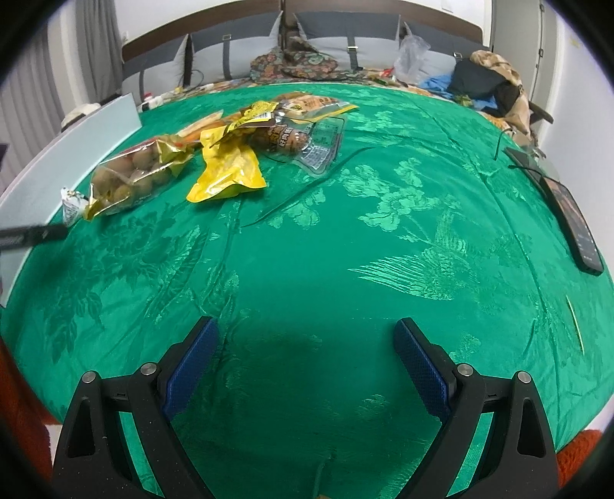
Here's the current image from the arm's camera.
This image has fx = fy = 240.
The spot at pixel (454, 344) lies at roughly 4.2 inches from the camera.
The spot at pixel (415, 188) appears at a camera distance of 7.5 inches.
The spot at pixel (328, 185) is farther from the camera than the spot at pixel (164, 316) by 2.7 inches.
